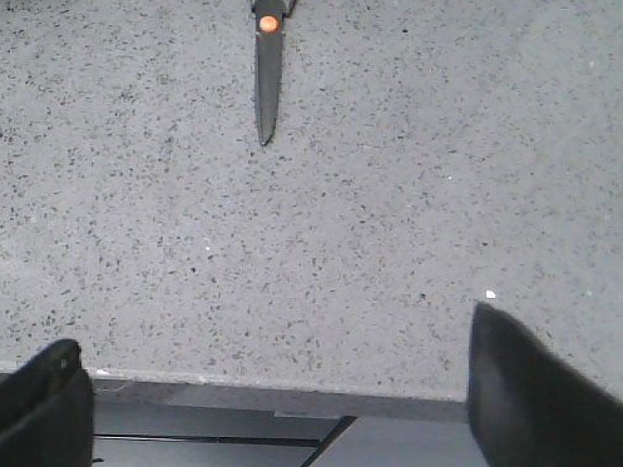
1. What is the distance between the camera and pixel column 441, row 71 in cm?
35.6
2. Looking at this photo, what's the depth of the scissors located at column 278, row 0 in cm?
35.4
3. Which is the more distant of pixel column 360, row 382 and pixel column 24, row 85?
pixel column 24, row 85
